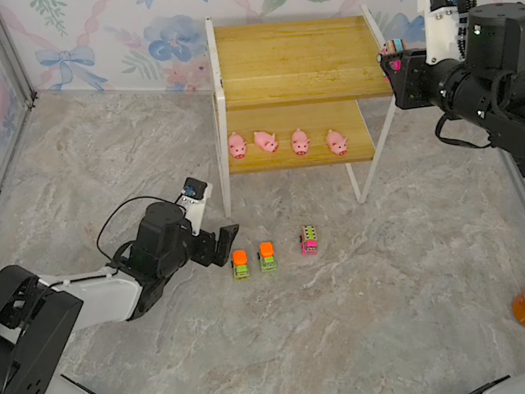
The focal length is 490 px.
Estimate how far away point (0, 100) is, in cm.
115.2
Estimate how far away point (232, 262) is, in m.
0.926
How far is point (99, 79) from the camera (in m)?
1.230
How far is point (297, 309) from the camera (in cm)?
89.0
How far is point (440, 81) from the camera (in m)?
0.551
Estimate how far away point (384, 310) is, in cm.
88.8
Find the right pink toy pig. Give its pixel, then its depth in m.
(336, 142), 0.897 m
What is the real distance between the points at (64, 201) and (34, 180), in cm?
9.4
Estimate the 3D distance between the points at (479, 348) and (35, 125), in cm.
104.6
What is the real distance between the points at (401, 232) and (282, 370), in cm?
36.7
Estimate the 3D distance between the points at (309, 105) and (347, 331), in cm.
41.2
